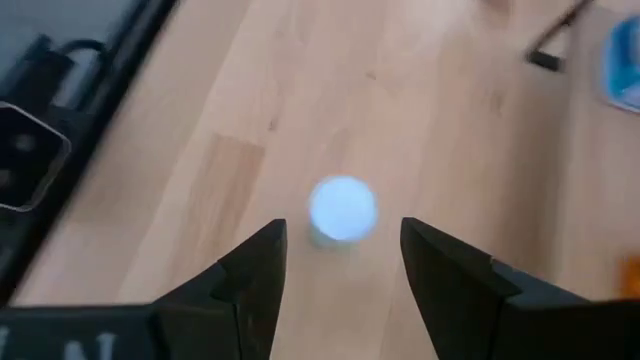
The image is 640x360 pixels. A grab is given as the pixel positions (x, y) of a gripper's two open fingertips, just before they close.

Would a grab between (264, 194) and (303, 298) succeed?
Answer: No

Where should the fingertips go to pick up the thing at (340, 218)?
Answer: [[292, 192], [375, 251]]

